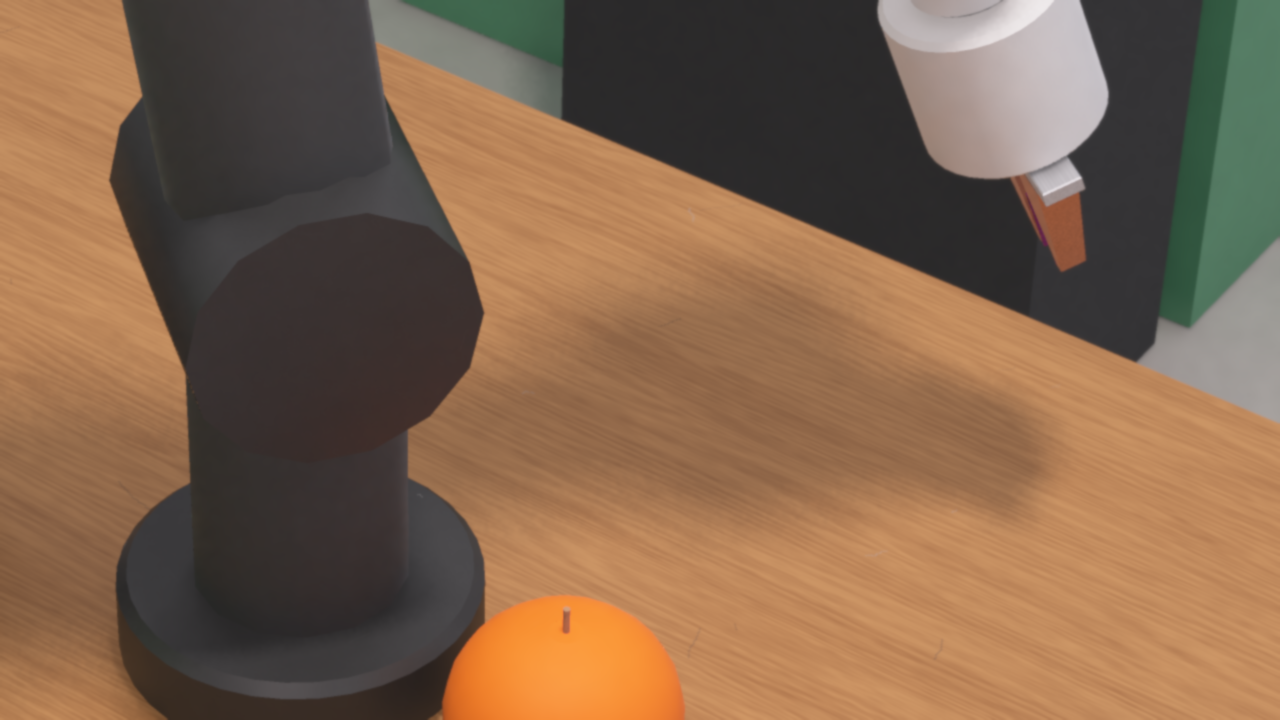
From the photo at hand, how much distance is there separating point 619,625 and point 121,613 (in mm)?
187

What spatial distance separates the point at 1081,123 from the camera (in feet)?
4.70

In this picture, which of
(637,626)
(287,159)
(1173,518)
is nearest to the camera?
(287,159)

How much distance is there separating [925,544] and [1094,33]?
1340mm

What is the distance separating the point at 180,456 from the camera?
5.165 ft

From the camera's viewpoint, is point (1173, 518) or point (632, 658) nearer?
point (632, 658)

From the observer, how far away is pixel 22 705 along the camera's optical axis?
146.2 centimetres

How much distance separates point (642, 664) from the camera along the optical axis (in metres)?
1.39

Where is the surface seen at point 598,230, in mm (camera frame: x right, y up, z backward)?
(-17, 54, -1699)

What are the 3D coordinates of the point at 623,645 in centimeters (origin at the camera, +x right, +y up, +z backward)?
(-0.6, -9.7, -138.8)

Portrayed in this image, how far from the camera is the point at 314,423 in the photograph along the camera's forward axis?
1363 millimetres

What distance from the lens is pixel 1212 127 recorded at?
3.09 metres

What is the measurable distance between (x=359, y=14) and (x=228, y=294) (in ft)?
0.33

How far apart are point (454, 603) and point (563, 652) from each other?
90 millimetres

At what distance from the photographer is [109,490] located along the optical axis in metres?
1.56

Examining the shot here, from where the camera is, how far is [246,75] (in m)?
1.29

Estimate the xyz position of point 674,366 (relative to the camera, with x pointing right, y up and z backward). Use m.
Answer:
(0.014, -0.003, -1.628)

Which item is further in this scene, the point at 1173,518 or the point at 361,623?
the point at 1173,518

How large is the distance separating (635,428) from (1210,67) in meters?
1.55

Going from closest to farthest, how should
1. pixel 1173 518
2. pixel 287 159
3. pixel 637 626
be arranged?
1. pixel 287 159
2. pixel 637 626
3. pixel 1173 518

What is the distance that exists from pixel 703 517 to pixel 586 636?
178 mm

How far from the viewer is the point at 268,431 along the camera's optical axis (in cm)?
135.9
